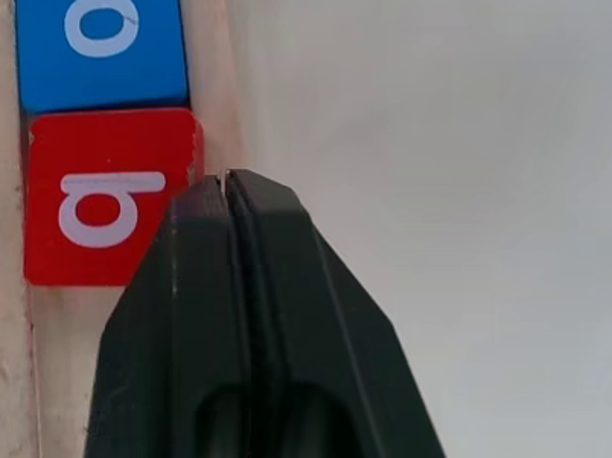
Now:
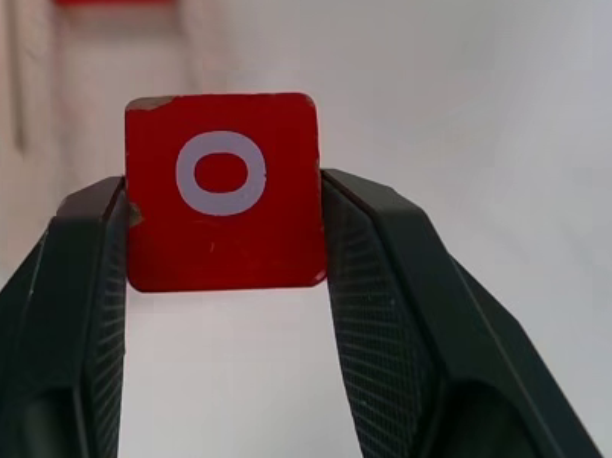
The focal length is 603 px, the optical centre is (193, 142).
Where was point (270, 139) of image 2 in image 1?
moved
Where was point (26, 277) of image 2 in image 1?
on the gripper
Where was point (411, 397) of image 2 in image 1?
on the gripper
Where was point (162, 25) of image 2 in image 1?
hidden
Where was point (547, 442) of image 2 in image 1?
on the gripper
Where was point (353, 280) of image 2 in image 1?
on the gripper
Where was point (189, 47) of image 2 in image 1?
hidden
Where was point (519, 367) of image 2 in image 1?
on the gripper
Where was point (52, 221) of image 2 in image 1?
on the gripper
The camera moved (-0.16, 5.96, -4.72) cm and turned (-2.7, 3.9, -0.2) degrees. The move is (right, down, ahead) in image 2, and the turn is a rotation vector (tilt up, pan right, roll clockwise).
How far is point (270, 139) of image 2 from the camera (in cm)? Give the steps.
Match in image 1: it moved, so can't triangulate
Depth by eye: about 9.8 cm
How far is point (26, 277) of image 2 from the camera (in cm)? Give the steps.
Match in image 1: it moves with the camera, so can't triangulate
Depth by eye: about 7.0 cm
